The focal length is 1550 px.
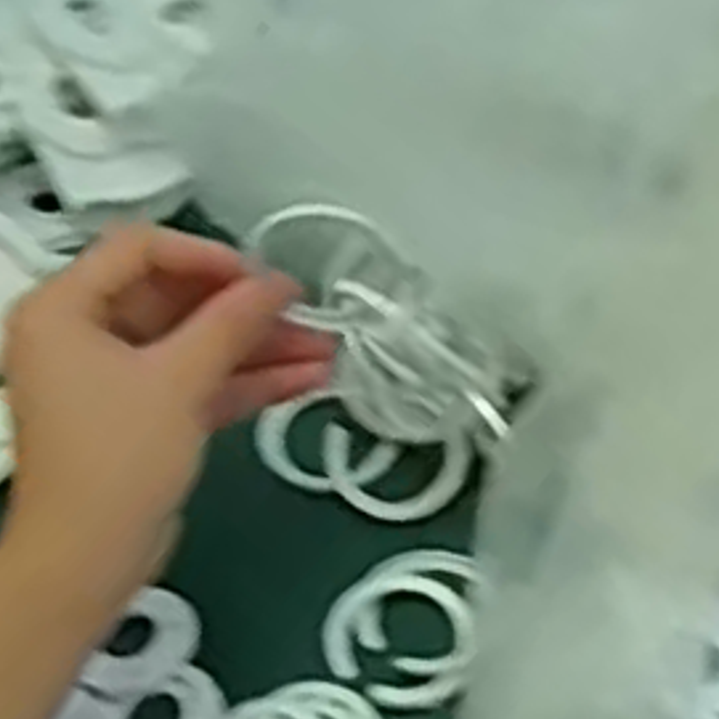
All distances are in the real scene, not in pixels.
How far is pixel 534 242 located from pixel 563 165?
0.04 m

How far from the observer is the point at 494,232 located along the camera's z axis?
23.20 inches

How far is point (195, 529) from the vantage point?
0.60 meters

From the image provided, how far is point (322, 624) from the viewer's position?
0.54m

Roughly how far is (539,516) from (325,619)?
0.10m

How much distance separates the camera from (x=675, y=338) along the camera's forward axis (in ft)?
1.77

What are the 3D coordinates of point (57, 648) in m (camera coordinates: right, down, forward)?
(-0.092, 0.088, 0.468)

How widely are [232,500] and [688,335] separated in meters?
0.19

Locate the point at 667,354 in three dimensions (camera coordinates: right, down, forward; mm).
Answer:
(106, -2, 532)

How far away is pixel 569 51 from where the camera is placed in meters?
0.62

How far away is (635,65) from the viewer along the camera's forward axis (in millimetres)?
617

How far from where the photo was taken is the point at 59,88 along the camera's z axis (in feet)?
2.23

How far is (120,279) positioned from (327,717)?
0.16 metres

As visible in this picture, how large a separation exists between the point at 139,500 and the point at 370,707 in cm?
10.9

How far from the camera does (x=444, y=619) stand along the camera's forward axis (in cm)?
54.2

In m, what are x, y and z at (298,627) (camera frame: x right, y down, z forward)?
(-0.022, 0.095, 0.547)

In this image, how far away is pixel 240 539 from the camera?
59.1 centimetres

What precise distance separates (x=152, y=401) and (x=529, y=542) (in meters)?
0.13

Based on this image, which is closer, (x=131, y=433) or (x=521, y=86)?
(x=131, y=433)
